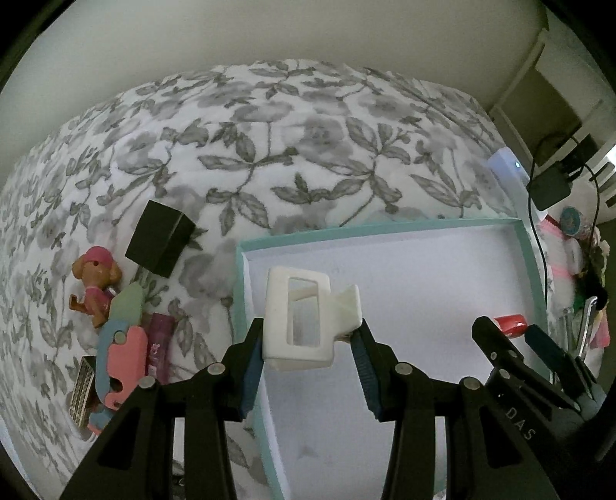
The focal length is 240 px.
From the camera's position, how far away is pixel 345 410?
143 mm

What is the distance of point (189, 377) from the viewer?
145 millimetres

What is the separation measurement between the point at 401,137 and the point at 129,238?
0.29m

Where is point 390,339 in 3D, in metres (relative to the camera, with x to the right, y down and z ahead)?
(0.061, 0.055, 0.160)

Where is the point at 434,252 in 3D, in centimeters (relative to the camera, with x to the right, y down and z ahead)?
(10.8, -1.1, 18.1)

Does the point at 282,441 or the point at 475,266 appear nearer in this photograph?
the point at 282,441

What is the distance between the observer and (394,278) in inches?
6.79

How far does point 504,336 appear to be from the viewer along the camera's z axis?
10.0cm

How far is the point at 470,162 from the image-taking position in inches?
8.81

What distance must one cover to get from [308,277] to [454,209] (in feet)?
0.59

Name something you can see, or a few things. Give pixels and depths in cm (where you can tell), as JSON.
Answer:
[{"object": "floral bedspread", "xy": [308, 135], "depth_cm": 20.7}, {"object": "pink cap", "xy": [99, 254]}, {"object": "black box", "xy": [161, 238], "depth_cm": 14.6}]

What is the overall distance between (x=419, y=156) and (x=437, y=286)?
140 millimetres

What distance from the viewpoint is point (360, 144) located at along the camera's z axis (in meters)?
0.21

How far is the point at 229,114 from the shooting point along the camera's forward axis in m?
0.21

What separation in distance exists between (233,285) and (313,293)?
7.3cm

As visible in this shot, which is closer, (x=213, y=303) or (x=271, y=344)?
(x=271, y=344)

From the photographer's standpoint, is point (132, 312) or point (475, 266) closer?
point (132, 312)

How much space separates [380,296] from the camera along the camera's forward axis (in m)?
0.17
